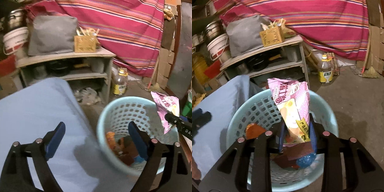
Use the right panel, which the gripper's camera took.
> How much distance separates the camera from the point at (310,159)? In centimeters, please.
About 21.4cm
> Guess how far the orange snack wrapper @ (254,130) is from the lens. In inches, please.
About 9.3in
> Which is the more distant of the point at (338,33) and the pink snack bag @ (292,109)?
The point at (338,33)
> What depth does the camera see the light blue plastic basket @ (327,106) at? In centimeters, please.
About 17.3cm
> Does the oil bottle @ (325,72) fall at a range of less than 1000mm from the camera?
Yes
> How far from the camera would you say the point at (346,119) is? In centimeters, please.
About 62.6cm
